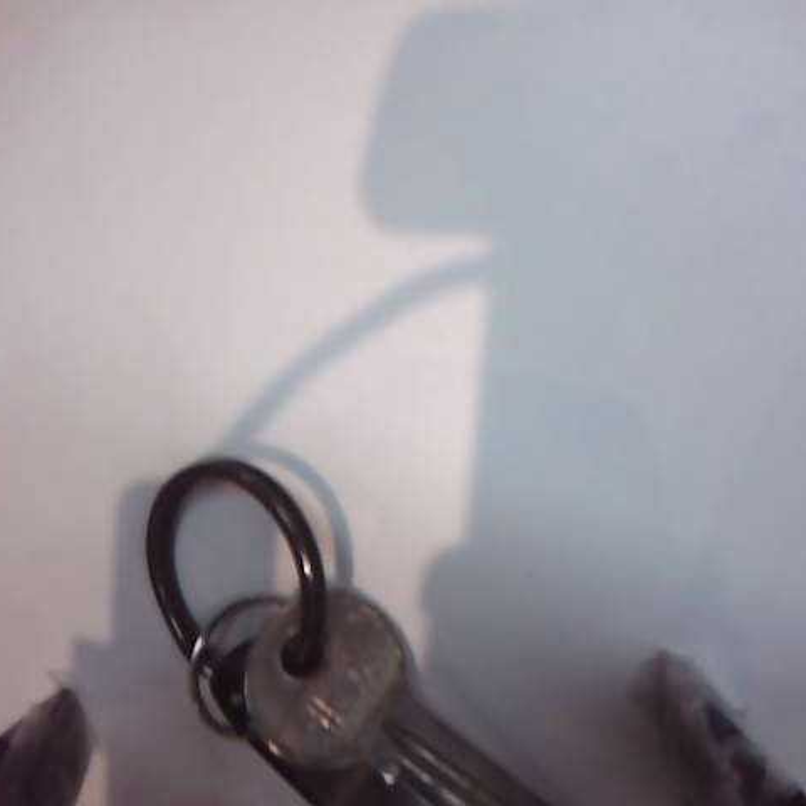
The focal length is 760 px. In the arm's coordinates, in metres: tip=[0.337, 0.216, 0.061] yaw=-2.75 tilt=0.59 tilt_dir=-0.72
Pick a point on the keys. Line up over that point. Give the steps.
Keys: at (296, 664)
Going straight down, the gripper lands at: (420, 653)
Gap right in the picture ≈ -0.016 m
Gap up in the picture ≈ 0.000 m
Picture right, in the arm's axes = (cos(yaw), sin(yaw)) = (cos(-2.75), sin(-2.75)) = (-0.924, -0.382)
Picture up, in the arm's axes = (-sin(yaw), cos(yaw)) = (0.382, -0.924)
Move = gap right * picture right + gap up * picture up = -0.016 * (-0.924, -0.382) + 0.000 * (0.382, -0.924) = (0.015, 0.006) m
Goal = tip + move = (0.337, 0.216) + (0.015, 0.006) = (0.352, 0.222) m
Length of the move = sqrt(0.015^2 + 0.006^2) = 0.016 m
Lined up before the move (within 0.02 m)? 0.016 < 0.02, so yes
